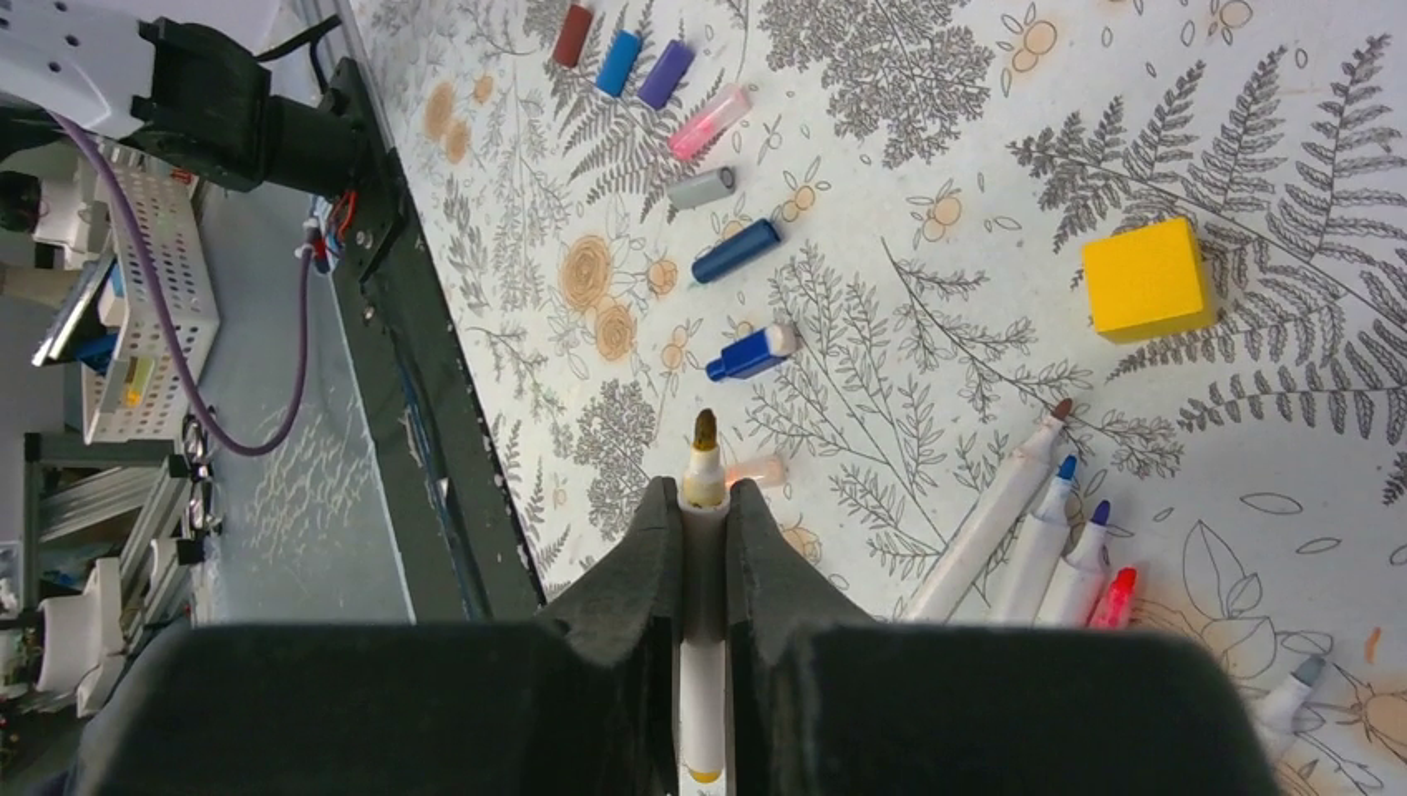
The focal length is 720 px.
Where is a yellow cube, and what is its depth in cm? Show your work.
Location: (1150, 286)
Opposite edges: (1133, 230), (1159, 335)
Apparent span = √((1159 - 1133)² + (335 - 230)²) = 108 px
Real span ≈ 2.8 cm
Depth = focal length · real span / apparent span = 720 · 2.8 / 108 = 18.7 cm
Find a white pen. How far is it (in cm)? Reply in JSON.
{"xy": [1022, 471], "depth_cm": 21.5}
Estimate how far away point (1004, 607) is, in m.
0.215
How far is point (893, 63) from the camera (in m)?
0.265
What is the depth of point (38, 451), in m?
1.959
